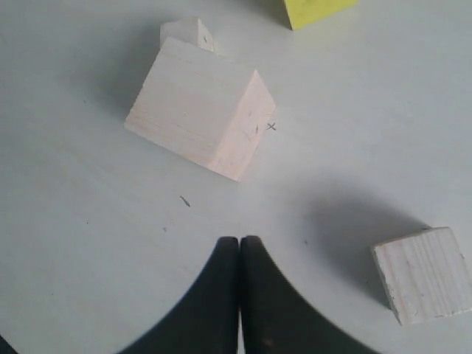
Is it accurate to tell a viewer of this photo that the small cube at (422, 265) sits on the left side of the yellow cube at (304, 11)? Answer in JSON. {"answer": "no"}
If image x increased to the left instead, would the x of the yellow cube at (304, 11) minus the x of the small cube at (422, 265) be positive or negative? Answer in JSON. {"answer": "positive"}
